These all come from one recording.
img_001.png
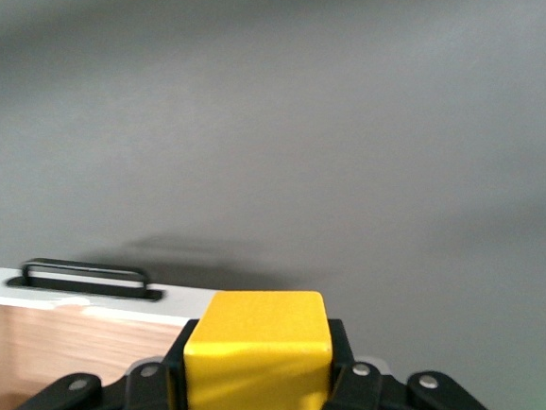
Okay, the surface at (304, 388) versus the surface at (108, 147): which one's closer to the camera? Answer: surface at (304, 388)
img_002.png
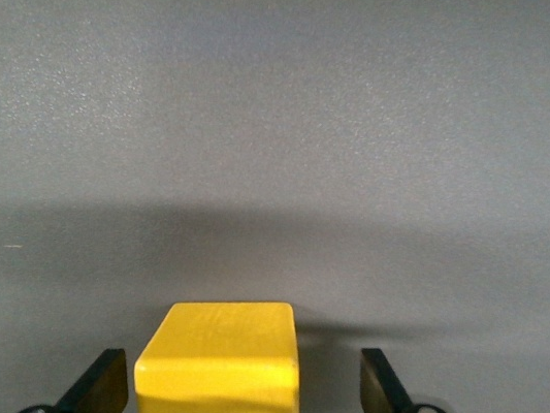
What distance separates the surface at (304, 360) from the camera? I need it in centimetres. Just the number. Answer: 16.9
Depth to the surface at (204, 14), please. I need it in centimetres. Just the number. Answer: 15.3
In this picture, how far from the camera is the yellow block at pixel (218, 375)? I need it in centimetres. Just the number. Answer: 11.5
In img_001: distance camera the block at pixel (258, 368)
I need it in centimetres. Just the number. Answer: 12.3
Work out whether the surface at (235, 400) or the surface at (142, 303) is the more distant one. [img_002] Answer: surface at (142, 303)
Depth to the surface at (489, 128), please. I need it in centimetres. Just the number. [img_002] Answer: 16.0
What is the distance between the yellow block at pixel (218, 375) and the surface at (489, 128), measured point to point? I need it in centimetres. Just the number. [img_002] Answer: 13.7
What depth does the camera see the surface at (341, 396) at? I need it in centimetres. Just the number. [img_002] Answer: 17.2
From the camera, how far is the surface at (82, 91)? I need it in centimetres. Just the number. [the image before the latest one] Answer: 54.1
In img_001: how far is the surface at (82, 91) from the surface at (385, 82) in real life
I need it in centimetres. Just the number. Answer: 43.3
